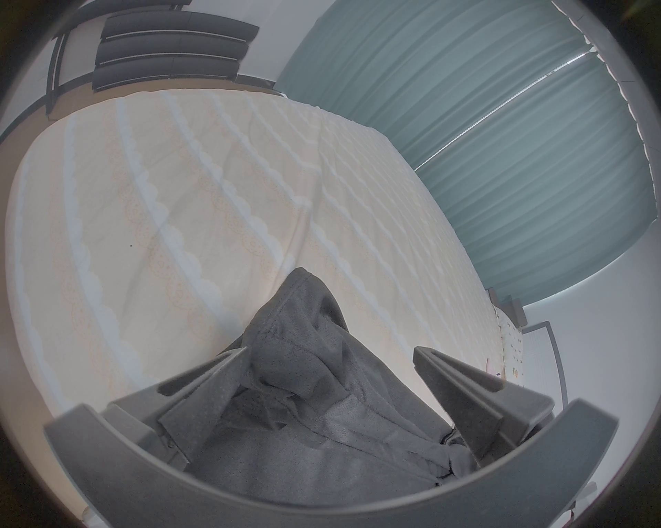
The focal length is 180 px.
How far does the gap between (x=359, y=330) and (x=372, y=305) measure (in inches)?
1.76

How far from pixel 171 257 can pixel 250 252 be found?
0.07m

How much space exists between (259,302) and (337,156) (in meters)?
0.37

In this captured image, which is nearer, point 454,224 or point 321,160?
point 321,160

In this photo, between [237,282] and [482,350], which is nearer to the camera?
[237,282]

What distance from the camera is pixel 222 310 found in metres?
0.12

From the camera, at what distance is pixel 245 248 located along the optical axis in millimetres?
157

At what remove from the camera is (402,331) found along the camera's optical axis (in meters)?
0.25

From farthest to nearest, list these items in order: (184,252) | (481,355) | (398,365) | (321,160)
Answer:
(481,355) > (321,160) > (398,365) > (184,252)

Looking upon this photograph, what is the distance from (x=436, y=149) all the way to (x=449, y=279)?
45.62 inches

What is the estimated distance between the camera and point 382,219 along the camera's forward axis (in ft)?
1.17

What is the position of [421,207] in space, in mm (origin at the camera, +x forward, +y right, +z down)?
(641, 362, -226)

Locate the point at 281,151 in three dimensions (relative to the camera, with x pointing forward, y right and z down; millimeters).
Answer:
(257, -79, -185)

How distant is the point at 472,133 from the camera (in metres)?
0.87

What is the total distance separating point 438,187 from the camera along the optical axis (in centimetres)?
121.3

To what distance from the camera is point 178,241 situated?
120 mm

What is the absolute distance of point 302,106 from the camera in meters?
0.40

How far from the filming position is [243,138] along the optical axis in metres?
0.22

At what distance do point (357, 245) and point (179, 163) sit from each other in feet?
0.82

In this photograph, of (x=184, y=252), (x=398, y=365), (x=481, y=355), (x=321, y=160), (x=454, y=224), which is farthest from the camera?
(x=454, y=224)

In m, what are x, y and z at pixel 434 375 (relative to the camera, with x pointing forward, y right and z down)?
(0.068, 0.049, 0.052)

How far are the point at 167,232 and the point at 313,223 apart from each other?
0.525 ft

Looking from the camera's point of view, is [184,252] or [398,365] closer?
[184,252]
